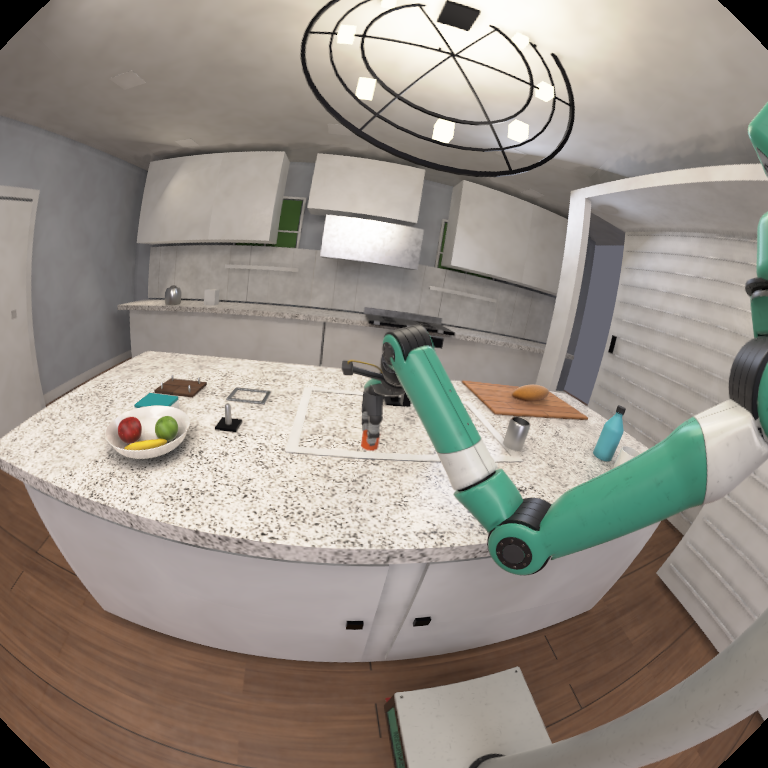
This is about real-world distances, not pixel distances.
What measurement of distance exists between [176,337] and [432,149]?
12.325 feet

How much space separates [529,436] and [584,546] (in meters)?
0.868

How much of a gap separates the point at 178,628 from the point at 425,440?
120.0 cm

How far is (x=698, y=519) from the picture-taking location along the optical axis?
3.431ft

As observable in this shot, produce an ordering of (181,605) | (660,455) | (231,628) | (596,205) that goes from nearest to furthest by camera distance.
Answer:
(660,455), (181,605), (231,628), (596,205)

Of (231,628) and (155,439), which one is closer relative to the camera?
(155,439)

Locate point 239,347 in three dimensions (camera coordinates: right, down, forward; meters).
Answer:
(-1.750, -0.442, 3.416)

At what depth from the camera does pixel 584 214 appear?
2158 mm

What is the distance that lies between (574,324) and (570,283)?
2763 millimetres

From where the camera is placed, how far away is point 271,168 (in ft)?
9.236

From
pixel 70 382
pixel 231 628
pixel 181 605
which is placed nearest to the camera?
pixel 181 605

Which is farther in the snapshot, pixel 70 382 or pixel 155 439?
pixel 70 382

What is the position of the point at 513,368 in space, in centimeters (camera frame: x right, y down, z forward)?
(179.3, -21.5, 398.5)

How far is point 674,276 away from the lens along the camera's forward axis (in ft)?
6.155

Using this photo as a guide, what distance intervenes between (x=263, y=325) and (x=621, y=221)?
422.9cm

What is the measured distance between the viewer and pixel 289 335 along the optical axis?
3.457 meters

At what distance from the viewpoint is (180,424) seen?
0.760 metres

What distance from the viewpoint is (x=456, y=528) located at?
60.7cm

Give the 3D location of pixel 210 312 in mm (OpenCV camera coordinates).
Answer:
(-2029, -836, 3126)

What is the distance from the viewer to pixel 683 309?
181.3cm

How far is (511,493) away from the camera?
0.412 meters

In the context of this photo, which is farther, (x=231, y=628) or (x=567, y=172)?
(x=567, y=172)

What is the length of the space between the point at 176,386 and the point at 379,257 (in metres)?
2.713
